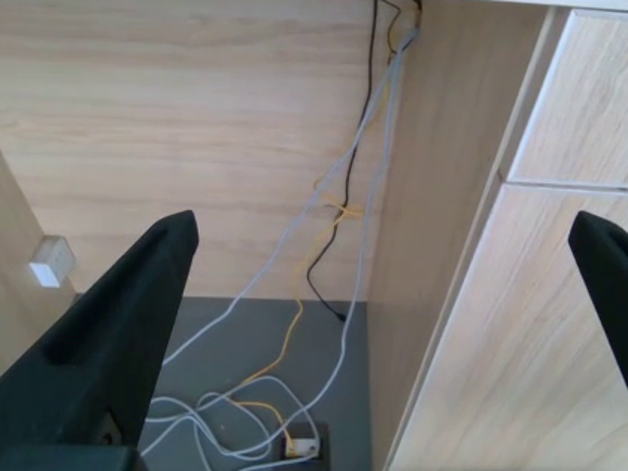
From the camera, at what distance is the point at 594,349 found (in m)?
0.55

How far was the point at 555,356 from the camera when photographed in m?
0.56

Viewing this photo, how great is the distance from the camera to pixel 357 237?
1093mm

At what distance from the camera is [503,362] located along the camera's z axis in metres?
0.56

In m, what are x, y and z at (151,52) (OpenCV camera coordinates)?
(-0.261, -0.294, 0.826)

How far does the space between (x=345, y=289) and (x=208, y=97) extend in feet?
1.90

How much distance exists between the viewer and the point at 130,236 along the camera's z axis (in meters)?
1.14

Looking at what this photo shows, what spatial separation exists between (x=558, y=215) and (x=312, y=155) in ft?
1.96

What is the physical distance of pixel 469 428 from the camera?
69.2 centimetres

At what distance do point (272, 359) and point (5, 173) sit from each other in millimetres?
656

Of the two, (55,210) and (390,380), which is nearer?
(390,380)

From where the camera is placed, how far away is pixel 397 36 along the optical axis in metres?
0.75

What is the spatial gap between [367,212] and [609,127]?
70.9 centimetres

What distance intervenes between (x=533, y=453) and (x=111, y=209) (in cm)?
93.9

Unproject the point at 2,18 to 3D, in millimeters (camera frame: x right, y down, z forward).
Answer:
(-477, -334, 804)

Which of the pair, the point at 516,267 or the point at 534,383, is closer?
the point at 516,267

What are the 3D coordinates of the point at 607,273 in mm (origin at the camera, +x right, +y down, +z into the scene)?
(68, 9, 109)

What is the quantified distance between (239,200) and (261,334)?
0.34m

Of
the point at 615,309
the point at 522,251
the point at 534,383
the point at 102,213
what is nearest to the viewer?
the point at 615,309

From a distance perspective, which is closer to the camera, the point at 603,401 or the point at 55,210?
the point at 603,401

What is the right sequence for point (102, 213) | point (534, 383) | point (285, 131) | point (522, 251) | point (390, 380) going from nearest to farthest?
point (522, 251) → point (534, 383) → point (390, 380) → point (285, 131) → point (102, 213)

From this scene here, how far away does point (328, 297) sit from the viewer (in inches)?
49.24

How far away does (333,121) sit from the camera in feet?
2.91
